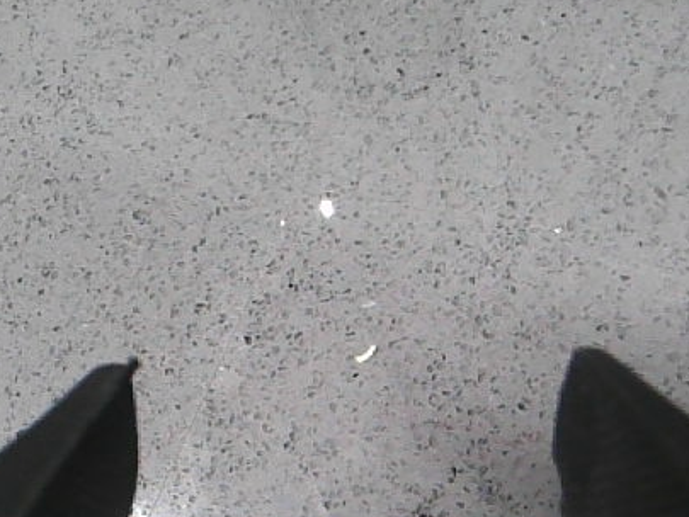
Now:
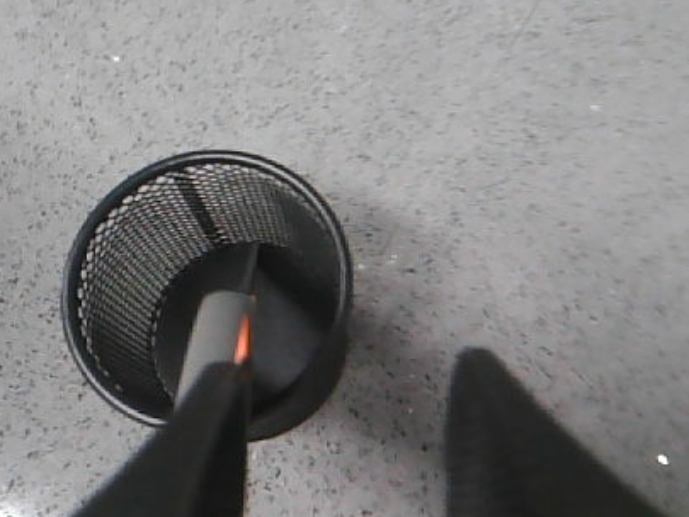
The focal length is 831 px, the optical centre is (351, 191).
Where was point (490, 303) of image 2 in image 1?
out of view
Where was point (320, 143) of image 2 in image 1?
out of view
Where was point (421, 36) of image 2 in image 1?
out of view
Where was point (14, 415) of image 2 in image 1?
[160, 9]
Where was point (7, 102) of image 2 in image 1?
out of view
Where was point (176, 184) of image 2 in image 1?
out of view
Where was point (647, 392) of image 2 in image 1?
out of view
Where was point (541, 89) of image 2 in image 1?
out of view
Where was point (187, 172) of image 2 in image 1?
out of view
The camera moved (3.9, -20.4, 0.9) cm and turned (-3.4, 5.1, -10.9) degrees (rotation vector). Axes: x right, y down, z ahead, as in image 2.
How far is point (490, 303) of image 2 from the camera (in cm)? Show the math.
Same point in image 1: out of view, so can't triangulate
Depth by eye ≈ 34.9 cm
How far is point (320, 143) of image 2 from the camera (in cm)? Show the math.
Same point in image 1: out of view, so can't triangulate
Depth by eye ≈ 37.3 cm
